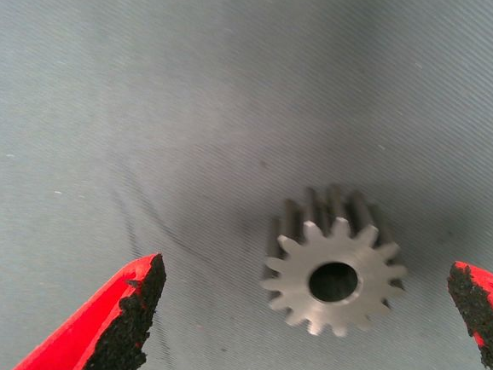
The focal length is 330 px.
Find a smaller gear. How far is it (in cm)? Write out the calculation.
Position in the image: (333, 275)
Opposite edges: (269, 249), (402, 276)
Apparent size = √((402 - 269)² + (276 - 249)²) = 136 px
Physical size ≈ 4.0 cm
Depth = focal length × physical size / apparent size = 330 × 4.0 / 136 = 9.7 cm
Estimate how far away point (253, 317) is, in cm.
14.0
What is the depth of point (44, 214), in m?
0.12
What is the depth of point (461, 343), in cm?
14.1
